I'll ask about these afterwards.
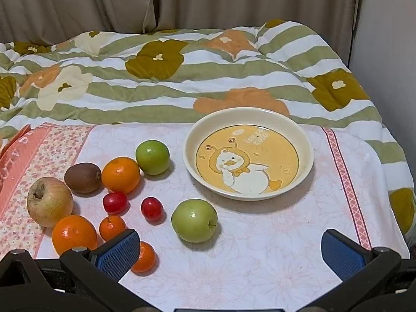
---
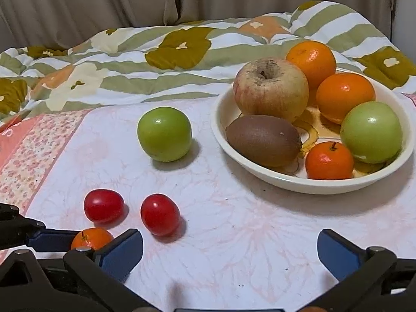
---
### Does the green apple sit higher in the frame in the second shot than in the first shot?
Yes

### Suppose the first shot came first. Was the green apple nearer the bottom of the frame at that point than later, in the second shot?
Yes

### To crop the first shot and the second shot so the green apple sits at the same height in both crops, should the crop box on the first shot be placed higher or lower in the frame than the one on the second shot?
Lower

